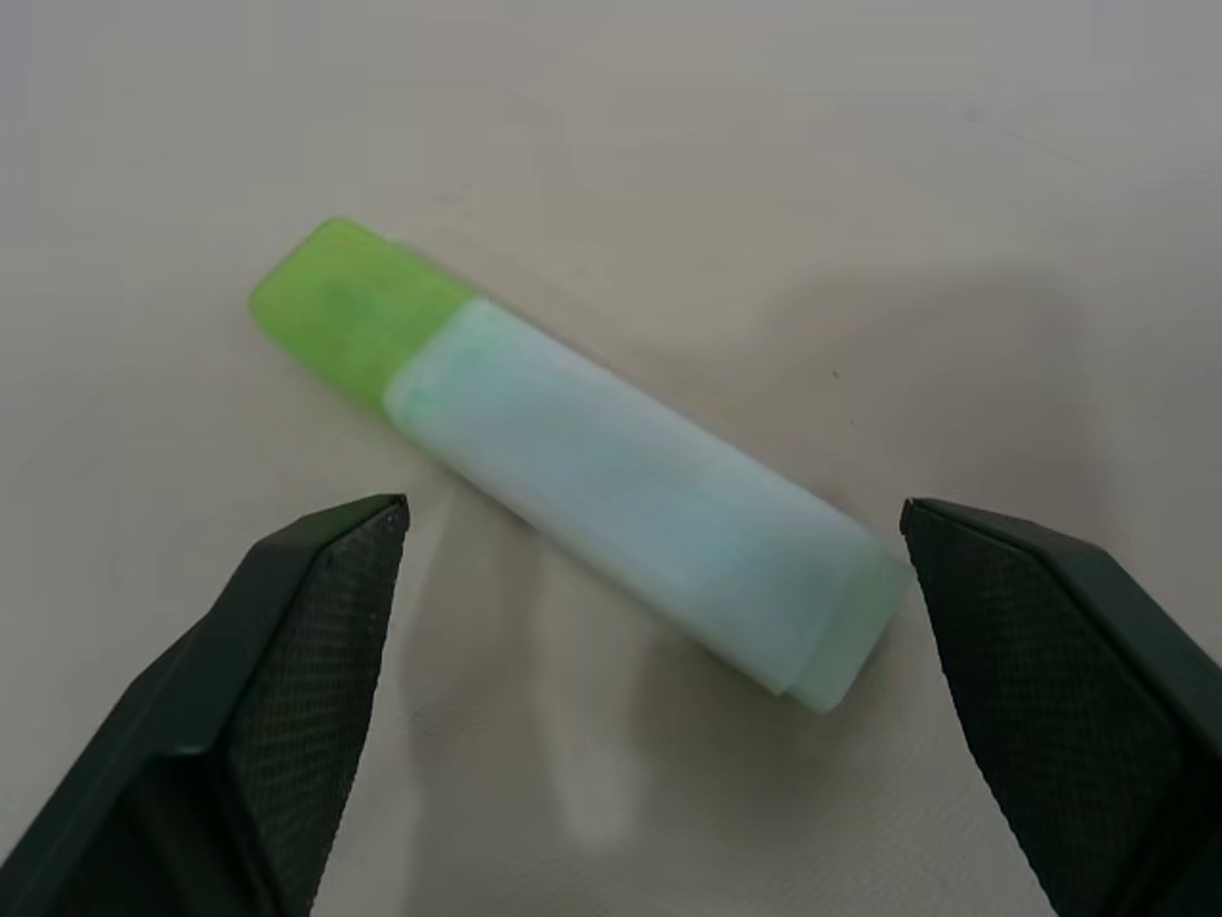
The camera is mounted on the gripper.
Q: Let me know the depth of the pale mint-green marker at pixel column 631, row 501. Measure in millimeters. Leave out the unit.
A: 102
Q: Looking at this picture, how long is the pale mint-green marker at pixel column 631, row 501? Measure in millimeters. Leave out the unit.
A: 107
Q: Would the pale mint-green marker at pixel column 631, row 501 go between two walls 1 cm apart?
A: no
